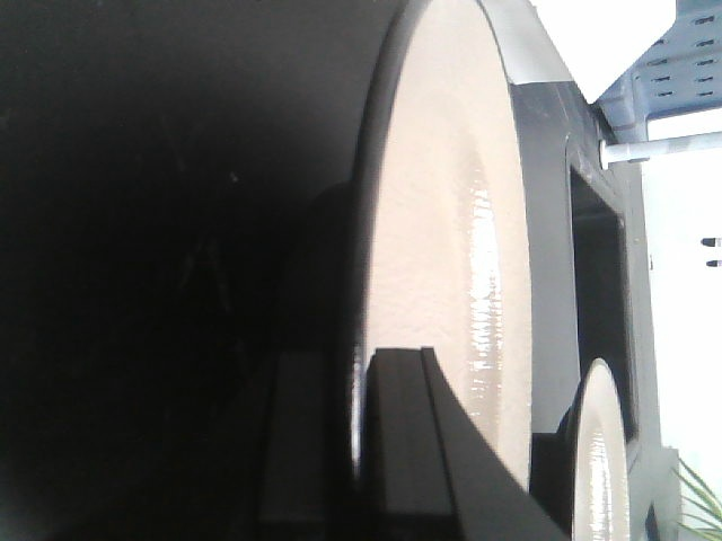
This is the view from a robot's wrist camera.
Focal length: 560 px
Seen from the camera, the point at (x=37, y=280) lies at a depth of 4.6 inches.
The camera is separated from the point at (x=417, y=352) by 4.0 inches.
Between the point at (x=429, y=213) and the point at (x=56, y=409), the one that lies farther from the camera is the point at (x=429, y=213).
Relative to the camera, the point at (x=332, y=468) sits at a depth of 2.9 inches.
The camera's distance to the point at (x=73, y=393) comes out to 4.8 inches.
